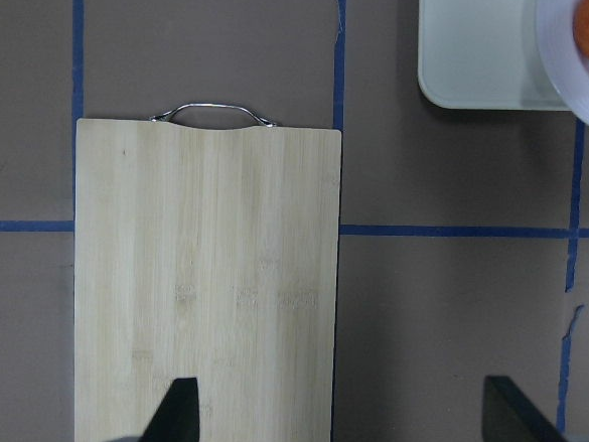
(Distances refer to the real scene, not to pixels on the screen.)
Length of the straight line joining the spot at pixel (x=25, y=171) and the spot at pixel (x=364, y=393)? 38.9 cm.
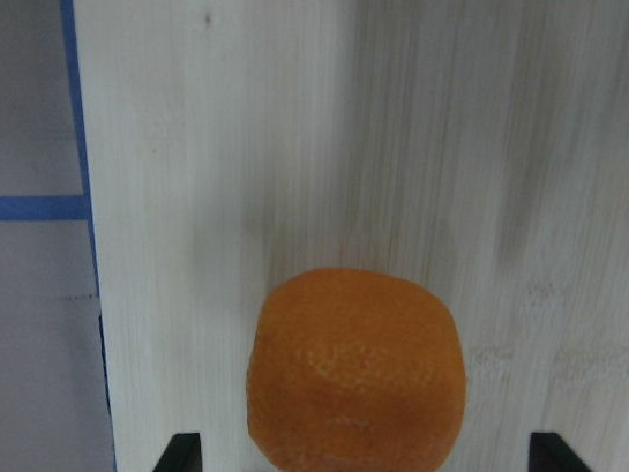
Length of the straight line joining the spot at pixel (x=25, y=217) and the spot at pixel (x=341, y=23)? 13.8 cm.
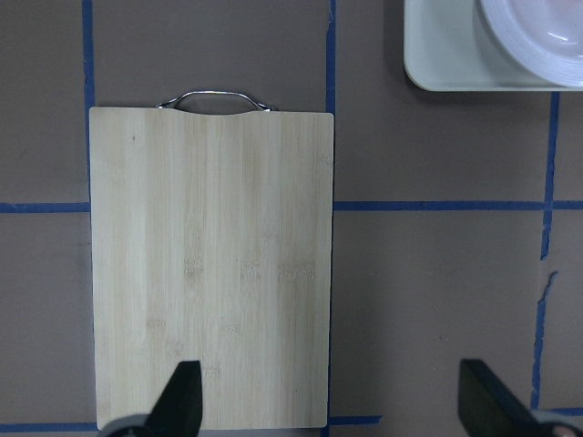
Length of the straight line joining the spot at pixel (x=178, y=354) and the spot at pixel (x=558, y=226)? 43.0 cm.
